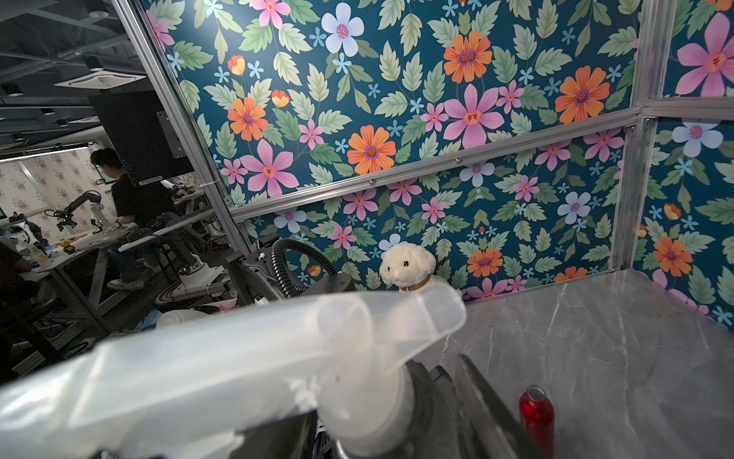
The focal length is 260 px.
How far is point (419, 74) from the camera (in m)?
0.569
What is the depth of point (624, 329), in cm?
56.2
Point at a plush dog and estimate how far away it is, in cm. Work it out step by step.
Pixel: (409, 262)
Edges: (379, 272), (435, 260)
Size in the image = sqrt((435 - 379)**2 + (272 - 260)**2) = 57 px
Actual size ~ 15.2 cm
Depth = focal length * actual size / size in the image = 260 * 15.2 / 57 = 69.3 cm
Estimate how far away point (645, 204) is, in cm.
64.1
